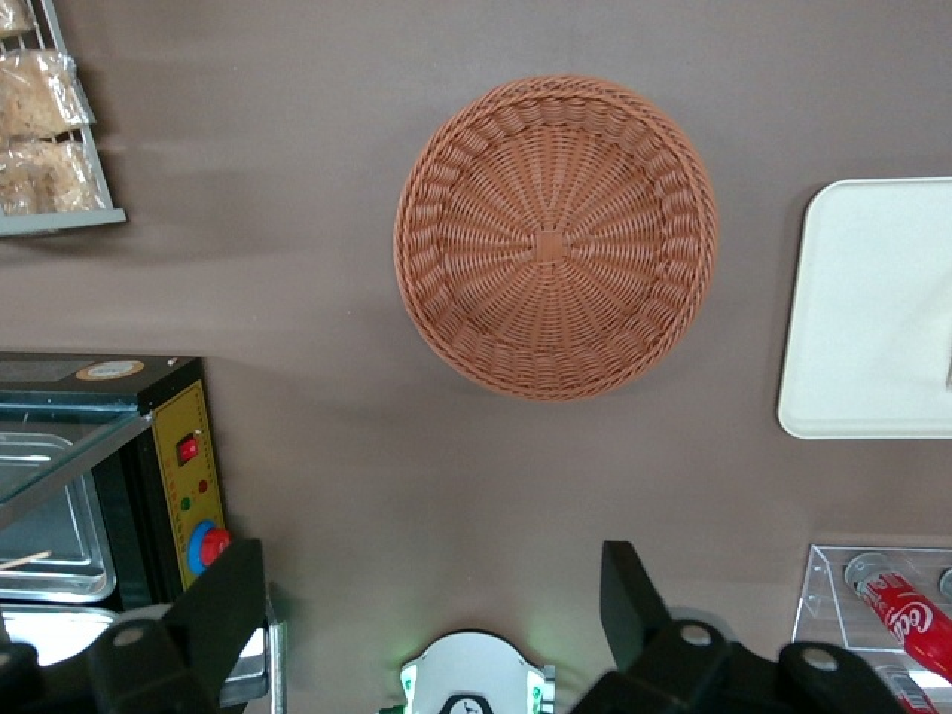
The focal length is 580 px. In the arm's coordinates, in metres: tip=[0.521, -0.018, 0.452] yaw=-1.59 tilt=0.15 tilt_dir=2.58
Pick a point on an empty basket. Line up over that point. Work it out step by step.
Empty basket: at (555, 237)
Where the gripper would land: (498, 292)
Offset right in the image ≈ 0.055 m
Offset up in the image ≈ 0.055 m
Image right, in the arm's axes = (cos(yaw), sin(yaw)) = (cos(-1.59), sin(-1.59)) = (-0.019, -1.000)
Image up, in the arm's axes = (-sin(yaw), cos(yaw)) = (1.000, -0.019)
Move = offset right × image right + offset up × image up = 0.055 × (-0.019, -1.000) + 0.055 × (1.000, -0.019) = (0.054, -0.056) m
New position = tip + move = (0.521, -0.018) + (0.054, -0.056) = (0.575, -0.074) m
Length of the move = √(0.054² + (-0.056)²) = 0.078 m
Lined up to begin with (within 0.02 m)? 0.078 ≥ 0.02, so no
